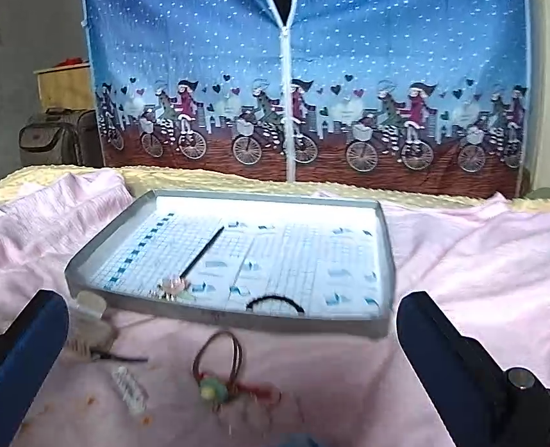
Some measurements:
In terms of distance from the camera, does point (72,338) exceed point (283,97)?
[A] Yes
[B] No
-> B
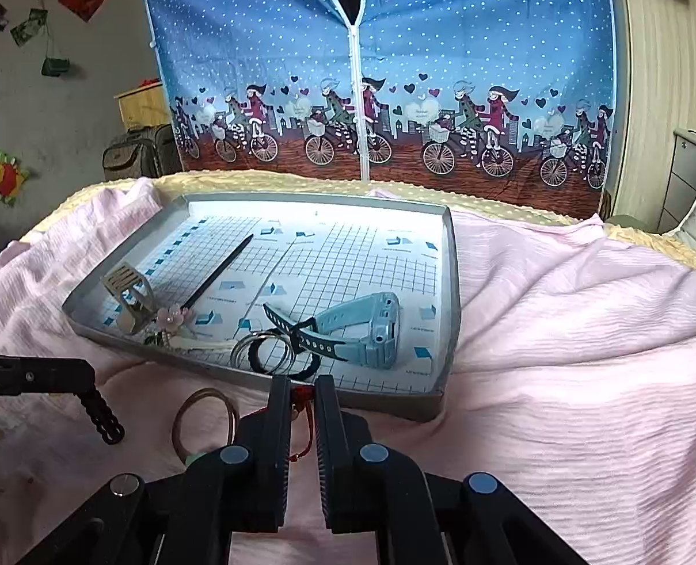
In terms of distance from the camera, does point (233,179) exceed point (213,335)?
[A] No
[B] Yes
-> B
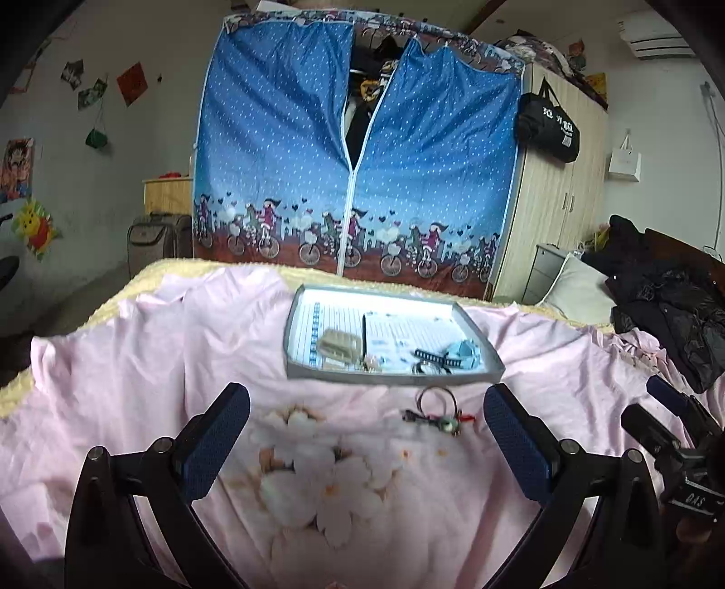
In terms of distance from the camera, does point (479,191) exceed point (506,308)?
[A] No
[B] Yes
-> B
